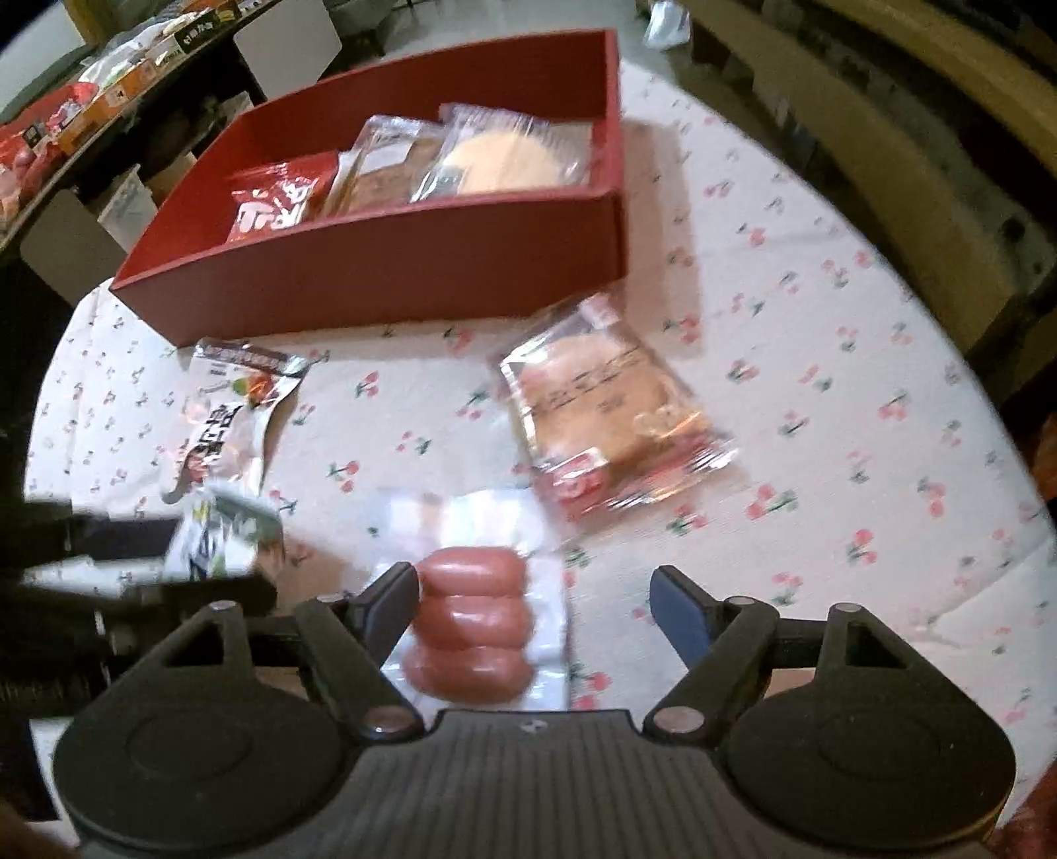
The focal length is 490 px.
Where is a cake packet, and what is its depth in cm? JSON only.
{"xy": [614, 433], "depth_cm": 16.0}
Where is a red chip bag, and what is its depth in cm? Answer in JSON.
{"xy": [284, 195], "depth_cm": 23.2}
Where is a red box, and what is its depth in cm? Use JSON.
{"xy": [489, 254], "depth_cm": 17.5}
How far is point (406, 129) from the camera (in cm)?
23.5
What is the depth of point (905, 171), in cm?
17.9
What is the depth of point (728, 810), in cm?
3.9
